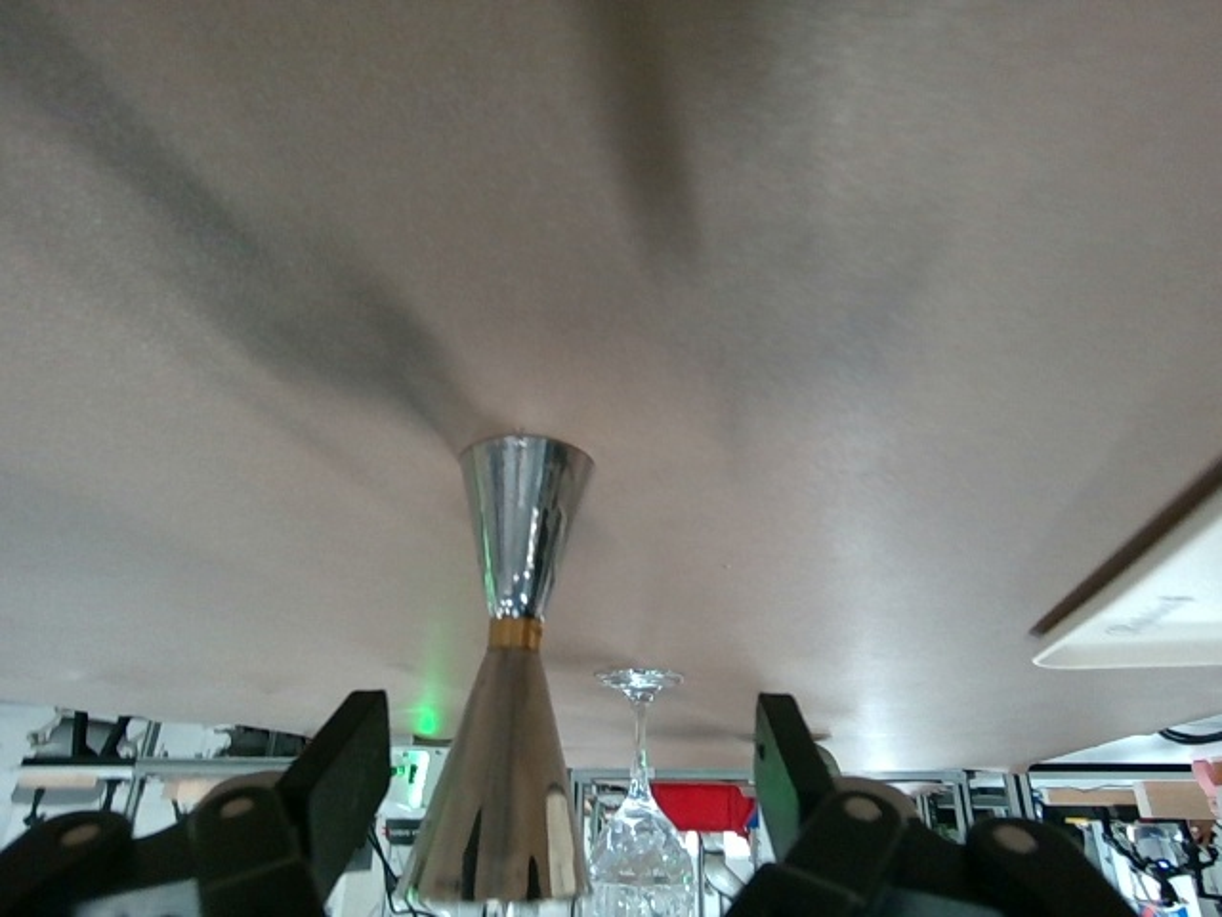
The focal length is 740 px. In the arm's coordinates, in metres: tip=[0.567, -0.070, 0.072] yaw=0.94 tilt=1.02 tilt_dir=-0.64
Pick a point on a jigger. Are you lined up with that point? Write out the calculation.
Jigger: pixel (512, 669)
Going straight down, the gripper lands at: (579, 422)
Offset right in the picture: about -0.017 m
Offset up in the picture: about -0.020 m
Picture right, in the arm's axes = (cos(yaw), sin(yaw)) = (cos(0.94), sin(0.94)) = (0.590, 0.808)
Picture up, in the arm's axes = (-sin(yaw), cos(yaw)) = (-0.808, 0.590)
Move = offset right * picture right + offset up * picture up = -0.017 * (0.590, 0.808) + (-0.020) * (-0.808, 0.590) = (0.006, -0.026) m
Target = tip + move = (0.567, -0.070) + (0.006, -0.026) = (0.573, -0.096) m
Length of the move = sqrt(0.006^2 + (-0.026)^2) = 0.027 m
Lined up (within 0.02 m)? 0.027 >= 0.02, so no
